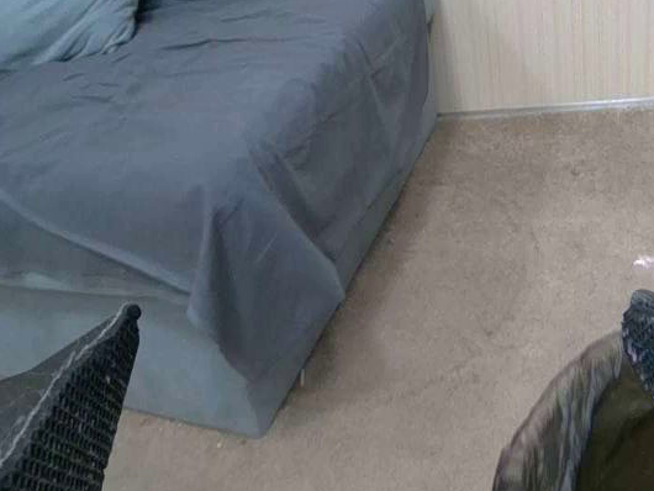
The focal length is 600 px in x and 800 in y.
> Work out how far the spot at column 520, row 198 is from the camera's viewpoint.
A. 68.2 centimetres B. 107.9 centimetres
B.
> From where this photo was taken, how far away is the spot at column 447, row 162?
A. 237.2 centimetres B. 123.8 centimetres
B.
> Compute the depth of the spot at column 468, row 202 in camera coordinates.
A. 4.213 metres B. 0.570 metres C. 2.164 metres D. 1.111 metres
D.
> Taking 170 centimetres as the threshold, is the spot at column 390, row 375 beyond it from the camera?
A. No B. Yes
A.
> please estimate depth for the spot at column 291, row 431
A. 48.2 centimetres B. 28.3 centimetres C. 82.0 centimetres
C.
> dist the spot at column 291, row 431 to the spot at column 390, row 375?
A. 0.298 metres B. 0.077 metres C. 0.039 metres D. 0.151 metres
D.
